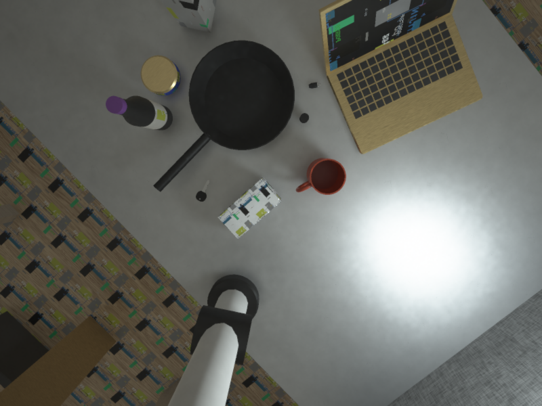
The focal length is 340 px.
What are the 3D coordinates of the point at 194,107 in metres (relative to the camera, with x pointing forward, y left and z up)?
(0.783, 0.175, 0.220)

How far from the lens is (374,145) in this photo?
2.647 feet

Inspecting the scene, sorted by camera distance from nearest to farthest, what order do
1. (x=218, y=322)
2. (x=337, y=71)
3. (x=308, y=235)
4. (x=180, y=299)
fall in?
1. (x=218, y=322)
2. (x=337, y=71)
3. (x=308, y=235)
4. (x=180, y=299)

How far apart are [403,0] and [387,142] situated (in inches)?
11.40

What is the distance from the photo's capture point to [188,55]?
801 millimetres

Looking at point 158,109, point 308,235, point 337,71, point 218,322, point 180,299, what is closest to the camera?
point 218,322

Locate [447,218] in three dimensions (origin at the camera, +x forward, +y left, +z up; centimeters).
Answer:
(83.9, -43.5, -3.8)

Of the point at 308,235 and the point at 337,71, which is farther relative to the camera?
the point at 308,235

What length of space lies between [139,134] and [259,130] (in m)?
0.295

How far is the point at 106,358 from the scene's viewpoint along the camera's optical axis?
1.798 m

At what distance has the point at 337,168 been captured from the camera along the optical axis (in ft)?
2.654

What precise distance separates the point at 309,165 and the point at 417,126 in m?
0.266

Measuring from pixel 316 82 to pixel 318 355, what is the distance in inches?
27.35

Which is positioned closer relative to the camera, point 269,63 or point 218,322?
point 218,322

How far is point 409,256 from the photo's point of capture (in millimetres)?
856

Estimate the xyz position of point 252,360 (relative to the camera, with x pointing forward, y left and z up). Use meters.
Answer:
(1.774, 0.097, -0.820)

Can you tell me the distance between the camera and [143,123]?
27.11 inches

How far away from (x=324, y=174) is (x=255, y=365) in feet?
4.393

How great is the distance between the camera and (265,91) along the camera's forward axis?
80.4 cm

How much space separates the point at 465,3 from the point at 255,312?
2.856ft

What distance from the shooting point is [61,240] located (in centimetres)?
170.9

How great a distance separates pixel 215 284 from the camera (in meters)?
0.850

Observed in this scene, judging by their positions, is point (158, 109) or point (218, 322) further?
point (158, 109)
